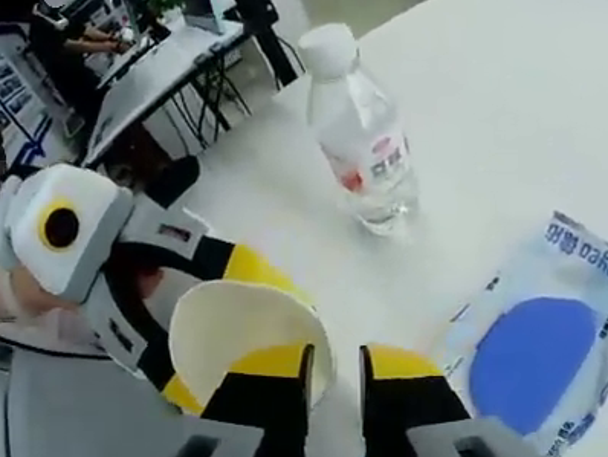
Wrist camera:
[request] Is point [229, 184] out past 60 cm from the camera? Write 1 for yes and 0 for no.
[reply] 0
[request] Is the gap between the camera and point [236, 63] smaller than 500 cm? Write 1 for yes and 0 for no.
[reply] 1
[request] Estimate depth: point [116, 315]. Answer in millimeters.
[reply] Around 156 mm.
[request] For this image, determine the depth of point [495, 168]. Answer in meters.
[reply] Roughly 0.257 m.
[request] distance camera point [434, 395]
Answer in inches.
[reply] Approximately 3.0 in.
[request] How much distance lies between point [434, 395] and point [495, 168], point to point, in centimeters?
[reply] I get 25.2 cm.
